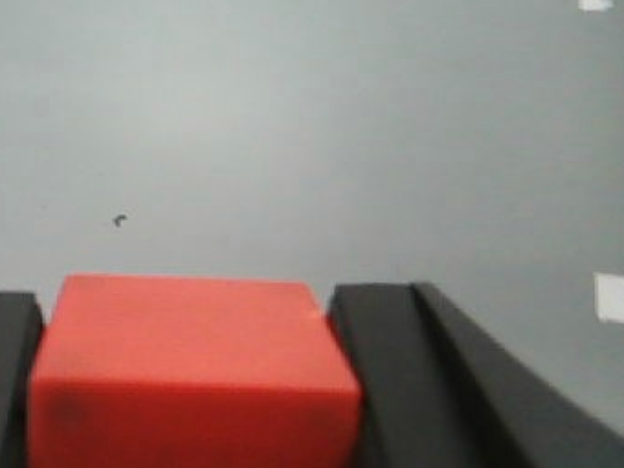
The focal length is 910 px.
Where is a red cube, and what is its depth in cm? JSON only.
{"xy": [191, 428], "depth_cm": 10.1}
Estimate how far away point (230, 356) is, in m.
0.105
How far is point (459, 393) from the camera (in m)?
0.101
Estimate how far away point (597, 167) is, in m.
1.389
